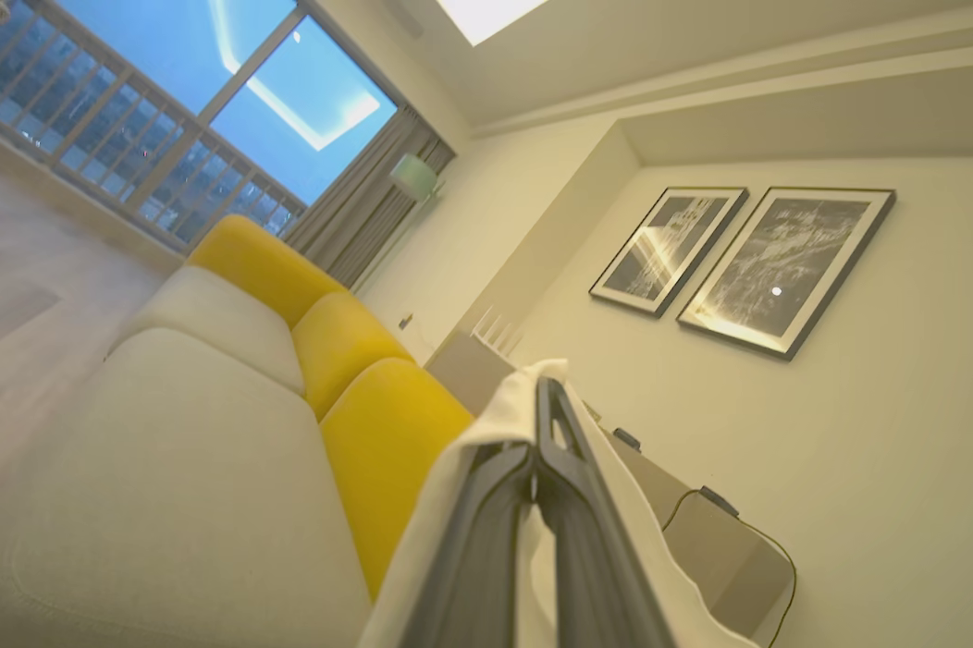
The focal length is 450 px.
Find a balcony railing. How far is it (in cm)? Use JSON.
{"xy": [74, 104], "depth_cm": 271.4}
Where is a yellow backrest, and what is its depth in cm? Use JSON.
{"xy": [395, 419], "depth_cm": 130.2}
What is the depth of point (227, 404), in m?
1.10
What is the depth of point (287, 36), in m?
3.21
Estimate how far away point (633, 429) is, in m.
1.49
